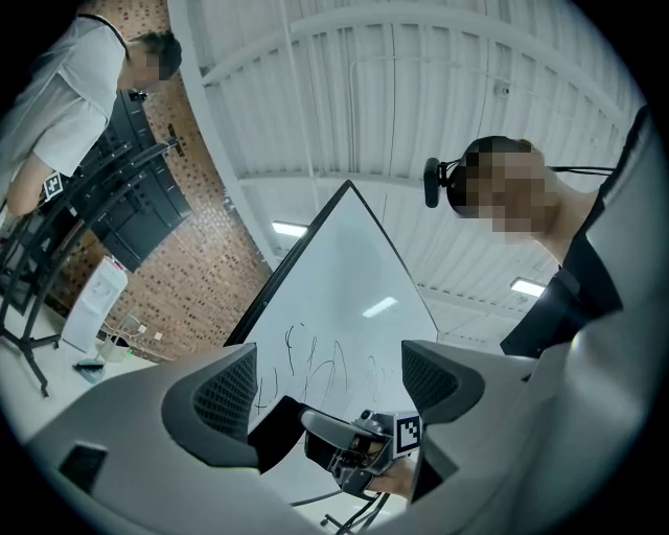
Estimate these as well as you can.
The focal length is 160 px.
Prompt: Compare the depth of pixel (318, 175) and pixel (405, 241); which is closer to the camera? Answer in a sentence.
Response: Pixel (318, 175) is nearer.

Prompt: Compare the depth of pixel (431, 241) and pixel (232, 233); which is closer to the camera? Answer in a sentence.
Response: Pixel (431, 241) is nearer.

Prompt: Compare the depth of pixel (221, 231) and pixel (220, 147); which is closer to the camera? Answer in a sentence.
Response: Pixel (220, 147) is nearer.

